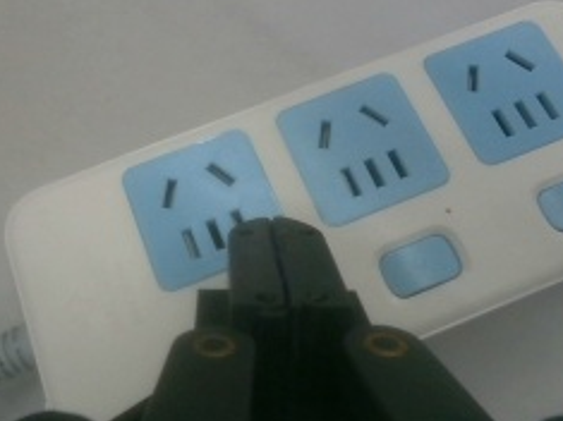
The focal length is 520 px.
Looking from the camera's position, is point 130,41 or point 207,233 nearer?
point 207,233

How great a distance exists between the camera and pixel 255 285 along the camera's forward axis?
8.1cm

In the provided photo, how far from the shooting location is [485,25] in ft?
0.488

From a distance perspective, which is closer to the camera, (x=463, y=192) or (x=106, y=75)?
(x=463, y=192)

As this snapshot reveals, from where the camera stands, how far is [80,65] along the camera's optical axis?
17.1 cm

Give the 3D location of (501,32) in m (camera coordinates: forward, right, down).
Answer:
(0.147, 0.058, -0.048)

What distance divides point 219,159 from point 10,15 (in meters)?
0.108

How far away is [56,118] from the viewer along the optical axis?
0.165 metres

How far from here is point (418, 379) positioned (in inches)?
2.57

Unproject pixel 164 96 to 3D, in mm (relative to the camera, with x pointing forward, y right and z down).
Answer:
(169, -39, -37)

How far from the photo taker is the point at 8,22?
0.175 m

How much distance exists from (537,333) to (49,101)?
164 mm

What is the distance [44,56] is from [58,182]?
0.226ft

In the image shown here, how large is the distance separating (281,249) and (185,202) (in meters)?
0.045

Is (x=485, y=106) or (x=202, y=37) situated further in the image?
(x=202, y=37)

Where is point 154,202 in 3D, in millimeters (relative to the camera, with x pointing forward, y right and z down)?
(126, -31, -2)

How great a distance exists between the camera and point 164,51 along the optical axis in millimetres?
174

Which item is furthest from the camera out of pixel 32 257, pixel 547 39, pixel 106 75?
pixel 106 75

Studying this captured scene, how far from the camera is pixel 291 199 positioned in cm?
12.8

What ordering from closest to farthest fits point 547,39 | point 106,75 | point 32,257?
point 32,257 < point 547,39 < point 106,75

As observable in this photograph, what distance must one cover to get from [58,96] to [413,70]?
11.1 centimetres

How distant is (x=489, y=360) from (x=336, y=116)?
79mm

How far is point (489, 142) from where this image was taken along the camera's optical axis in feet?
0.446
